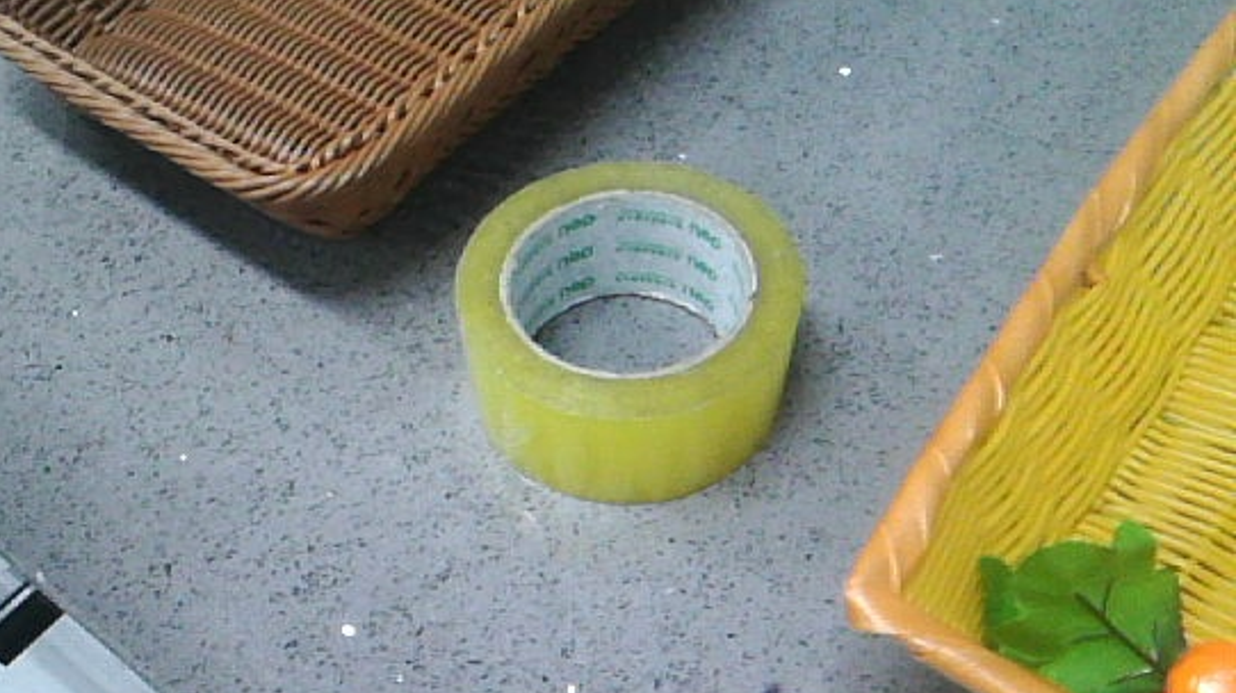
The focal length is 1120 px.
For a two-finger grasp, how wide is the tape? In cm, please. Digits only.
10.3

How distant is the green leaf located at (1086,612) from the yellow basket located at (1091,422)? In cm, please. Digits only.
8.0

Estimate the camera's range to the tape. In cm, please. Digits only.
39.1

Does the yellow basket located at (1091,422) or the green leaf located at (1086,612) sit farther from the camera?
yellow basket

